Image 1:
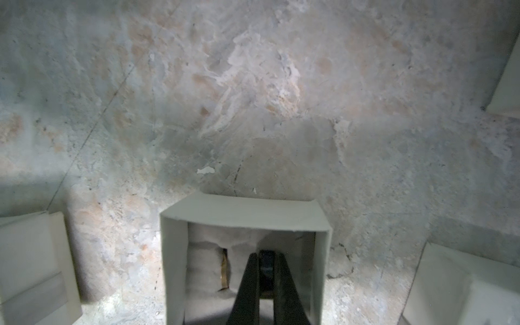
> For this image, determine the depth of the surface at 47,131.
4.7 in.
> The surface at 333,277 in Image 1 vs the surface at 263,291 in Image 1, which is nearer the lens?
The surface at 263,291 in Image 1.
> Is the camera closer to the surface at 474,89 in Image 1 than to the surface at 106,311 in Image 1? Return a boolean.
True
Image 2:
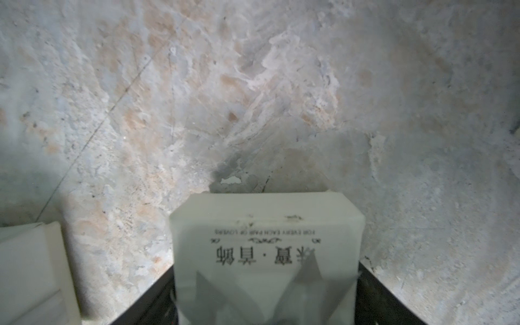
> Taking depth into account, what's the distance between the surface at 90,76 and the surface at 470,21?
7.7 in.
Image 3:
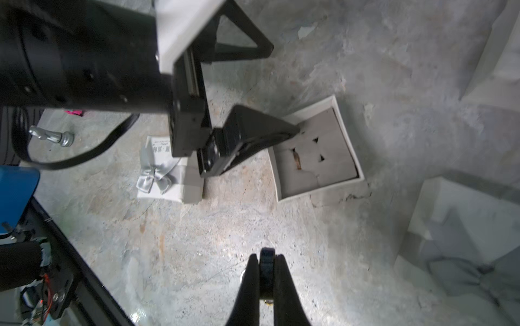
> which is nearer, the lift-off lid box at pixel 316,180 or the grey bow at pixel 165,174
The lift-off lid box.
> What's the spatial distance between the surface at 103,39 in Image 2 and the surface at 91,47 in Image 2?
0.3 in.
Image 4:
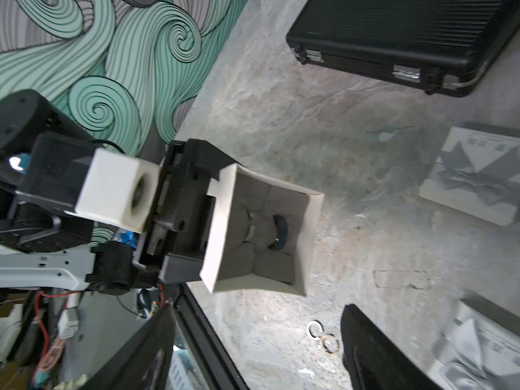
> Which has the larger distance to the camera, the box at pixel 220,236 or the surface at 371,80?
The surface at 371,80.
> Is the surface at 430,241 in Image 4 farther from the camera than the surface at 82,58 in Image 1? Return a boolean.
True
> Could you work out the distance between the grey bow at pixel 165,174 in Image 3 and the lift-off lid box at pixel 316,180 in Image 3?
6.3 in.
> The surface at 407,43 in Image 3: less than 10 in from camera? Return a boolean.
True
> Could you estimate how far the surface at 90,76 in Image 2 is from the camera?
3.8 in.
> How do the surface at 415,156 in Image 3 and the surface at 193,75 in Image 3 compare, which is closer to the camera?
The surface at 193,75 in Image 3.
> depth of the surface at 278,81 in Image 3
8.7 in.
